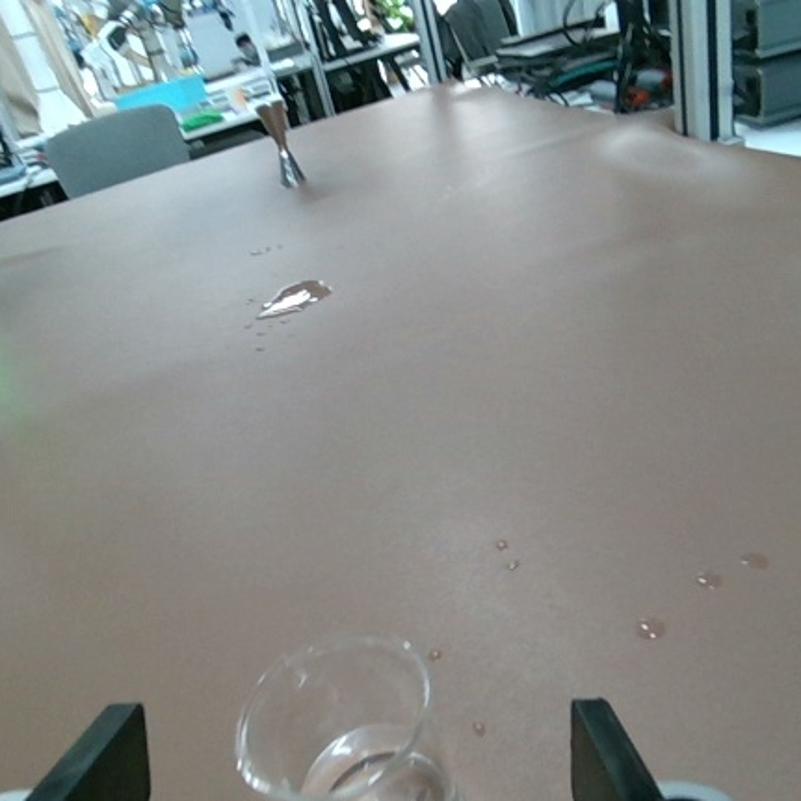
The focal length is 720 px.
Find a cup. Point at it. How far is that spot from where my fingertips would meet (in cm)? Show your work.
Where the fingertips would meet: pixel (362, 708), depth ≈ 16.4 cm
Cup: pixel (337, 740), depth ≈ 23.8 cm
Ahead = object depth - fingertip depth = 23.8 - 16.4 = 7.4 cm
Right of the fingertips ≈ -1.3 cm
Down from the fingertips ≈ 3.8 cm
Straight-line distance = √(ahead² + right² + down²) = √(7.4² + (-1.3)² + 3.8²) = 8.4 cm
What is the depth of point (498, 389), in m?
0.412
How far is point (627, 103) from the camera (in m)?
0.970
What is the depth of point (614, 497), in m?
0.309
